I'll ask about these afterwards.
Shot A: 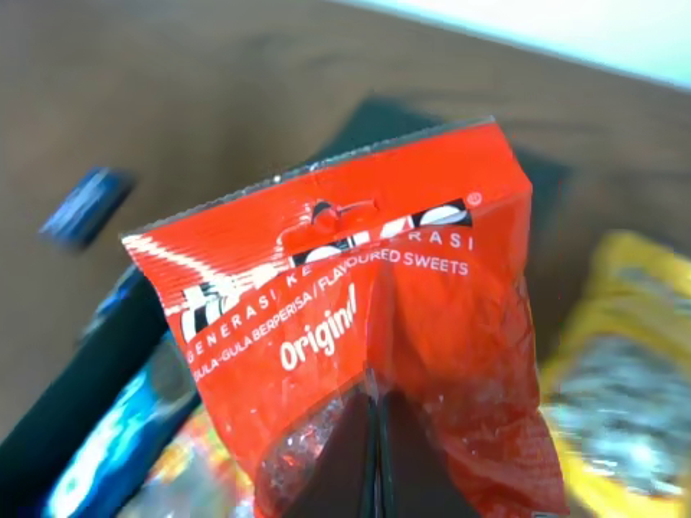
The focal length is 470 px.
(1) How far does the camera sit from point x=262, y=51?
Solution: around 0.51 m
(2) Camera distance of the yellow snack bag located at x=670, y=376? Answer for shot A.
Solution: around 0.26 m
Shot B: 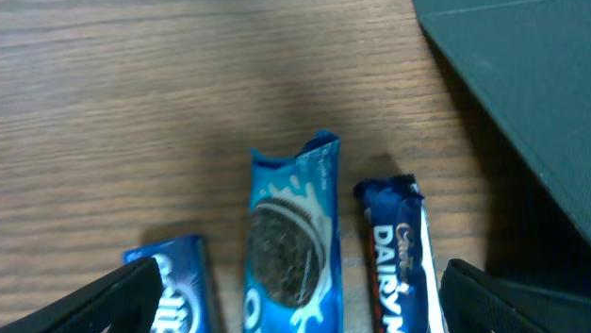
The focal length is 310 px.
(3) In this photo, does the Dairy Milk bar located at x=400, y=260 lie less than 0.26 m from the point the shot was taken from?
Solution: yes
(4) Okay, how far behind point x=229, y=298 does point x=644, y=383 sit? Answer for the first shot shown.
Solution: around 0.14 m
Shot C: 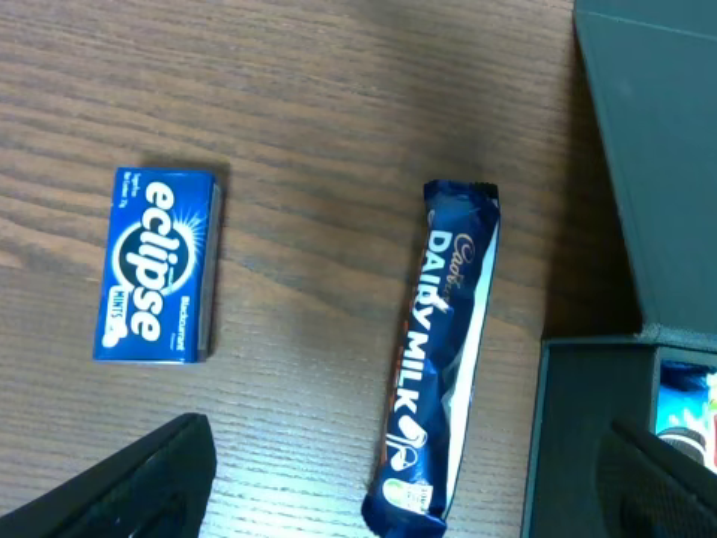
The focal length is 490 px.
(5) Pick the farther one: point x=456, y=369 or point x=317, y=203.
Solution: point x=317, y=203
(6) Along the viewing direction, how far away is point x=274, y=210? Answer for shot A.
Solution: around 0.12 m
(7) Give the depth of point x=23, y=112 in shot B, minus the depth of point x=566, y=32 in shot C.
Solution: -0.03 m
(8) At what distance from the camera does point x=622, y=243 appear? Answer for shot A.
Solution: around 0.31 m
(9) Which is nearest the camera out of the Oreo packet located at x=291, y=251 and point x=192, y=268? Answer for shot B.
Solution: the Oreo packet located at x=291, y=251
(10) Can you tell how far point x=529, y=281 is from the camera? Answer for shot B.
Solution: around 0.15 m
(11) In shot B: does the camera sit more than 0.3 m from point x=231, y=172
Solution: no
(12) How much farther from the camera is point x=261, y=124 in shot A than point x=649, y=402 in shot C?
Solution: 0.33 m
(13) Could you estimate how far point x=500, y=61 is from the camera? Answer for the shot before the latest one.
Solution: around 0.17 m
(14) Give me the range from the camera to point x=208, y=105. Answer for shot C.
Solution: around 0.23 m
